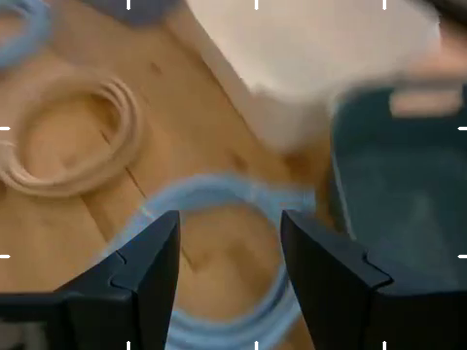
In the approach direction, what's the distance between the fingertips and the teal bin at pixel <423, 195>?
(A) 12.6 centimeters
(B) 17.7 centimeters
(A) 12.6 centimeters
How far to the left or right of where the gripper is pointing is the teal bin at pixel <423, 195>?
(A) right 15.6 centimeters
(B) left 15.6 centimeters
(A) right 15.6 centimeters
